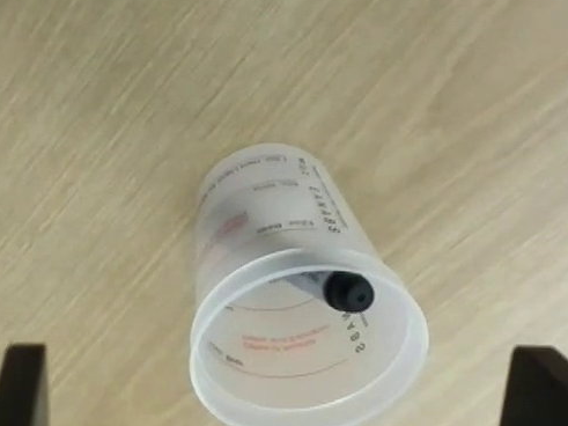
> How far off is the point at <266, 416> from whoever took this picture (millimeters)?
352 millimeters, roughly.
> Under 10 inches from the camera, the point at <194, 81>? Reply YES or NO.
NO
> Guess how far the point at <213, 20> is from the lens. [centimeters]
36.5 centimeters.
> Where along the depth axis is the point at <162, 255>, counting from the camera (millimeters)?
About 425 millimeters.
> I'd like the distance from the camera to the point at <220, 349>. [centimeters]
About 35.7 centimeters from the camera.
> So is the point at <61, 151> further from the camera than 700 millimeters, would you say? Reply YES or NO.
NO
